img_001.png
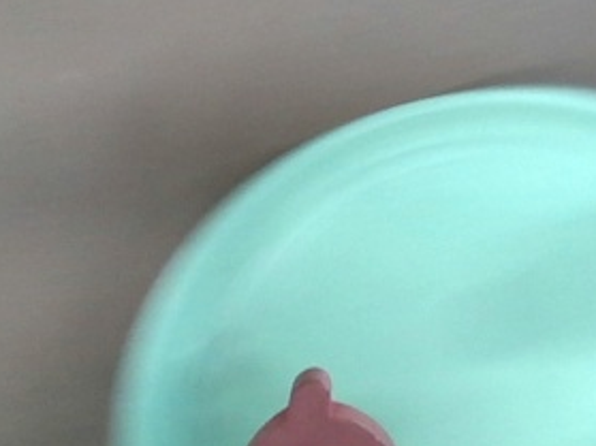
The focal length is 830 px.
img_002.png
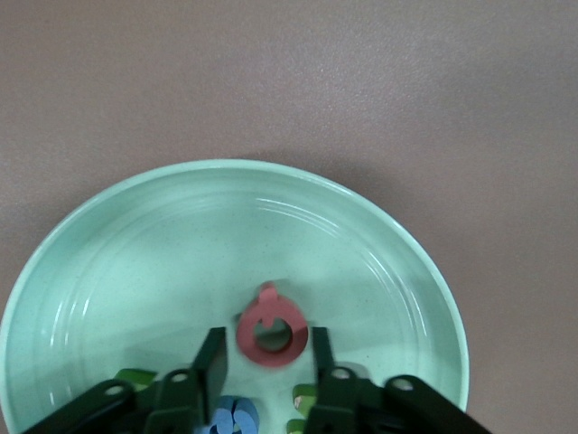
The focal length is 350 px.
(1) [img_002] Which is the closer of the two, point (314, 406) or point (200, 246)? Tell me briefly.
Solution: Pretty sure it's point (314, 406).
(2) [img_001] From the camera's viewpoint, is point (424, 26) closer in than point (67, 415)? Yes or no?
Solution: yes
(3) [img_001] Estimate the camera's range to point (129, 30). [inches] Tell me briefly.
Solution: It's about 9 in away.
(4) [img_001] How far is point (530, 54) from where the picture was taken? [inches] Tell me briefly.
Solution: About 8 in.
